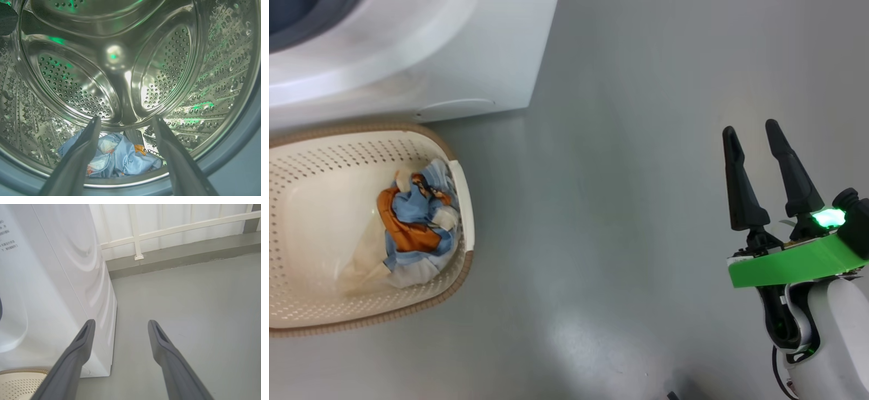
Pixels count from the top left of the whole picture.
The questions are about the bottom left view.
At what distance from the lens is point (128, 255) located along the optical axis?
1181 millimetres

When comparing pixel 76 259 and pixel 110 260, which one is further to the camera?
pixel 110 260

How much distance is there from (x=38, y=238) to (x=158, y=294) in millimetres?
673

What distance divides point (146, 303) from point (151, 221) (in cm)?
65.3

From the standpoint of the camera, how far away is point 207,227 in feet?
3.697

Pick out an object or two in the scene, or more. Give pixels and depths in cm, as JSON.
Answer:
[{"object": "upright post", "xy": [135, 230], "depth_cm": 100.8}, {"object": "white wall", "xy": [215, 212], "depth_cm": 97.0}, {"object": "raised grey kerb", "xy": [201, 251], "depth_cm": 98.6}]

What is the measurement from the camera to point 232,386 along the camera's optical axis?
0.378 metres

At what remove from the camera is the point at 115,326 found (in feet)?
2.119

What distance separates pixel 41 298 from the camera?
0.762ft

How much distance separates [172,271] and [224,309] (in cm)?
45.4

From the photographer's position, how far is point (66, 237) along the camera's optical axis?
0.940 feet

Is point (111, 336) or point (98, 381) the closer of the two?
point (98, 381)

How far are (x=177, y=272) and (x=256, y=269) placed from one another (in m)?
0.424

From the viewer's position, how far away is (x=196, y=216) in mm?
987

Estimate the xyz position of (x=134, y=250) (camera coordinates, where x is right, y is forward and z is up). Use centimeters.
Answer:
(2.9, 115.3, 42.6)

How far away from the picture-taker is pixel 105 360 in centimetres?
41.1

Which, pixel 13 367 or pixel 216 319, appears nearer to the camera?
pixel 13 367

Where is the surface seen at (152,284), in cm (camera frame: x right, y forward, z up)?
(13.7, 89.6, 11.2)
